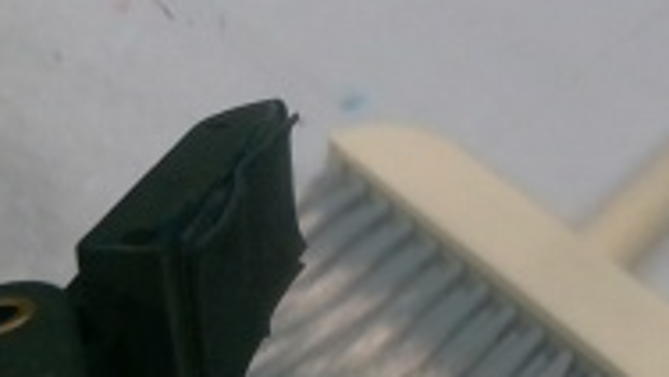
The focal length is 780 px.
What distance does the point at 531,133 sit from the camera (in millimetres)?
288

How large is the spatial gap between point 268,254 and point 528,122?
21.9 cm

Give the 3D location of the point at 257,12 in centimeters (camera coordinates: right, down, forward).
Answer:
(-2.9, -7.1, 31.6)

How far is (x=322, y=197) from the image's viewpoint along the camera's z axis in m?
0.231

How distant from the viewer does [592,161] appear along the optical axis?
281 millimetres

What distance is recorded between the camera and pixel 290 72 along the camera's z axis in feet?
0.962

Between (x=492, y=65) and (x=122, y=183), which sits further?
(x=492, y=65)

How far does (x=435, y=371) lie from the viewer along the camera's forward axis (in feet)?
0.651

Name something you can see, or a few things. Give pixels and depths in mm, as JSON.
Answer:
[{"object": "brush", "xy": [567, 325], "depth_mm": 199}]

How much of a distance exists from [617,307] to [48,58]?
203 mm

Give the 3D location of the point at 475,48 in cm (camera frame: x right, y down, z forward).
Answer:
(6.0, -6.0, 32.2)

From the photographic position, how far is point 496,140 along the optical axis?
28.3 cm

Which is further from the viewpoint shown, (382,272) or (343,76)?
(343,76)

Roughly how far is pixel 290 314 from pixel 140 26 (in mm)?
144

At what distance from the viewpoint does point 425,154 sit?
237mm

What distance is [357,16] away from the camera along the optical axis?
326 millimetres

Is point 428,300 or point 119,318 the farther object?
point 428,300

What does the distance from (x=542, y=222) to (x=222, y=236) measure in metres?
0.162
